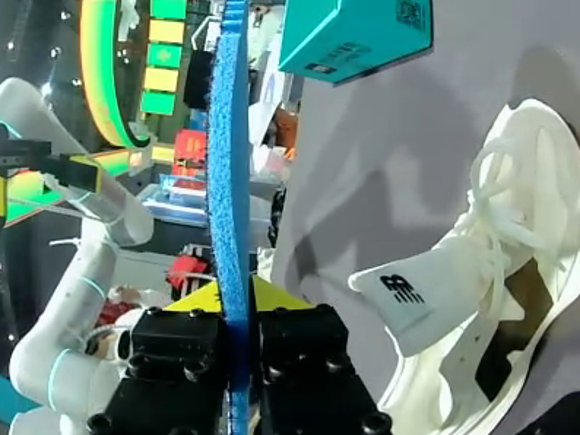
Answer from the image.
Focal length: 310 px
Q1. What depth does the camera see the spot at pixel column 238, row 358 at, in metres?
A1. Approximately 0.087 m

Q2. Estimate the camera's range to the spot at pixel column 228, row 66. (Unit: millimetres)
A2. Approximately 67 mm

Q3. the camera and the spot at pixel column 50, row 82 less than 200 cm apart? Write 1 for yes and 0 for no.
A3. 0

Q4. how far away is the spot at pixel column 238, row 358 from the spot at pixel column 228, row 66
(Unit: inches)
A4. Approximately 3.2 in

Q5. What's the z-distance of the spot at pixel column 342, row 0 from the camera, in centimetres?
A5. Approximately 28.8 cm

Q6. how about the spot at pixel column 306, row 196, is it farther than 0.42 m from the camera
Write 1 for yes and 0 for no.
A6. 1

